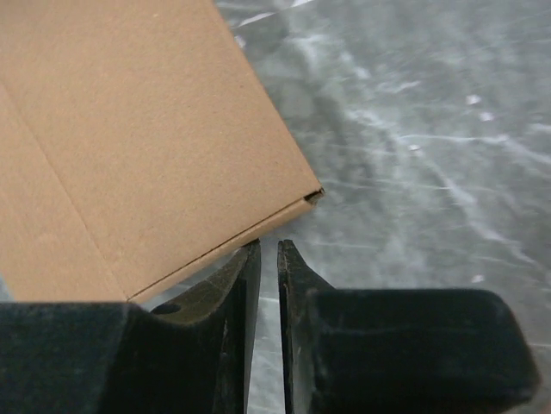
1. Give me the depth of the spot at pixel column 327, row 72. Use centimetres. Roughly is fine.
17 cm
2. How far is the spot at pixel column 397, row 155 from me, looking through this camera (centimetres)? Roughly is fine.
17 cm
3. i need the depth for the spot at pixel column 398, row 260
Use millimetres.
184 mm
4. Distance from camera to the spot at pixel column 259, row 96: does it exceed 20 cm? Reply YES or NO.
NO
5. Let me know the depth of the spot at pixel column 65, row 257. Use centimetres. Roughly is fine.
14 cm
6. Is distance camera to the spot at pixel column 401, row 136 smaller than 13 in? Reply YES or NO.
YES
